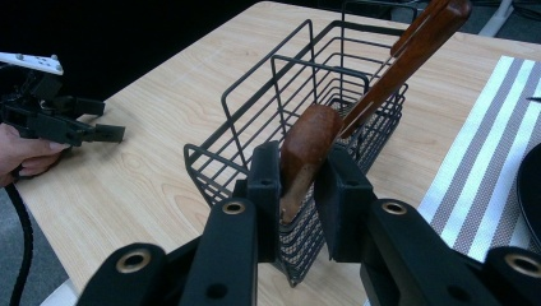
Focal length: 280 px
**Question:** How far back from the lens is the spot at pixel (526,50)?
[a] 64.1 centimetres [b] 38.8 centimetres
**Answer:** [b]

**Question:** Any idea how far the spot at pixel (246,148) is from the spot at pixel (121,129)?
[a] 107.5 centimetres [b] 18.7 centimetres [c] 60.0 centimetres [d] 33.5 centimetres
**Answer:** [b]

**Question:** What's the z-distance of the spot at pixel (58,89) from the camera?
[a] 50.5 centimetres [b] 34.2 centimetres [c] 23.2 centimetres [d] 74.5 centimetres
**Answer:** [b]

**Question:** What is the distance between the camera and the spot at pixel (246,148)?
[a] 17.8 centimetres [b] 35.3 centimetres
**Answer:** [b]

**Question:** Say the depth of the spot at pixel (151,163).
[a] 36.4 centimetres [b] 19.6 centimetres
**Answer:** [a]

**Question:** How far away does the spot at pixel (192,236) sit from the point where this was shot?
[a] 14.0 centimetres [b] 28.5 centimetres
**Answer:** [b]

